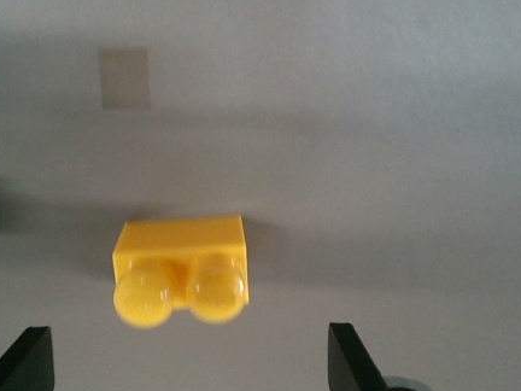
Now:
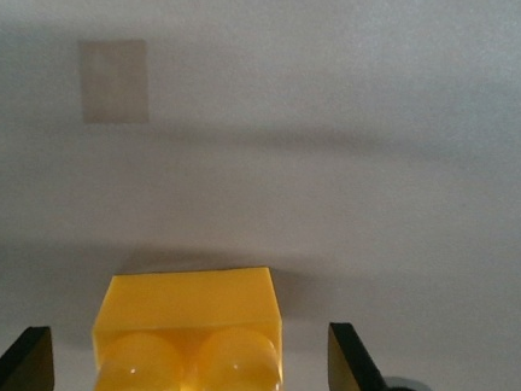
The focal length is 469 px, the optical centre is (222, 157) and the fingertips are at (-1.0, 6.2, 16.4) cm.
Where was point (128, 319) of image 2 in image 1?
[137, 247]
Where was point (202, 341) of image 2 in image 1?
[190, 263]
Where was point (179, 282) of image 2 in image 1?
[174, 225]
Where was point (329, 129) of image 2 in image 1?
[284, 112]
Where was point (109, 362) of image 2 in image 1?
[124, 275]
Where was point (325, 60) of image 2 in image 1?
[279, 61]
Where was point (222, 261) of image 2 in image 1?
[206, 209]
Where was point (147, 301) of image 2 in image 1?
[151, 236]
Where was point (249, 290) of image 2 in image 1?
[225, 229]
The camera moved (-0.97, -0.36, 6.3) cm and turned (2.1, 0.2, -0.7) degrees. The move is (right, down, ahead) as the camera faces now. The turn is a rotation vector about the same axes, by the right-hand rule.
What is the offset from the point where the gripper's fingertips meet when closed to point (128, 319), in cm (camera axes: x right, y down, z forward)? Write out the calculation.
Same point in image 1: (137, 247)
Lens distortion: small
With the camera's turn undone = (137, 247) rotated by (-2.1, -0.2, 0.7) degrees = (133, 264)
Shift in y = 264 - 319 = -55 px
Pixels from centre = 264 - 157 = 107 px
Depth = (focal length * move down - pixels from centre * move ahead) / shift = (469 * (-0.36) - 107 * 6.3) / (-55) = (-168.84 - 674.1) / (-55) = -842.94 / (-55) = 15.3 cm
Right of the camera = (x - centre x) * depth / focal length = (128 - 222) * 15.3 / 469 = -3.1 cm
Down from the camera = (y - centre y) * depth / focal length = (319 - 157) * 15.3 / 469 = 5.3 cm
From the fingertips = (right, down, depth) - fingertips = (-3.1, 5.3, 15.3) - (-1.0, 6.2, 16.4) = (-2.1, -0.9, -1.1) cm
Between the fingers? maybe
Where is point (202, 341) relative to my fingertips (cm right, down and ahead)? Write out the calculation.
Same point in image 1: (190, 263)
Lens distortion: small
With the camera's turn undone = (190, 263) rotated by (-2.1, -0.2, 0.7) degrees = (187, 281)
Shift in y = 281 - 341 = -60 px
Pixels from centre = 281 - 157 = 124 px
Depth = (focal length * move down - pixels from centre * move ahead) / shift = (469 * (-0.36) - 124 * 6.3) / (-60) = (-168.84 - 781.2) / (-60) = -950.04 / (-60) = 15.8 cm
Right of the camera = (x - centre x) * depth / focal length = (202 - 222) * 15.8 / 469 = -0.7 cm
Down from the camera = (y - centre y) * depth / focal length = (341 - 157) * 15.8 / 469 = 6.2 cm
From the fingertips = (right, down, depth) - fingertips = (-0.7, 6.2, 15.8) - (-1.0, 6.2, 16.4) = (0.3, 0.0, -0.6) cm
Between the fingers? yes
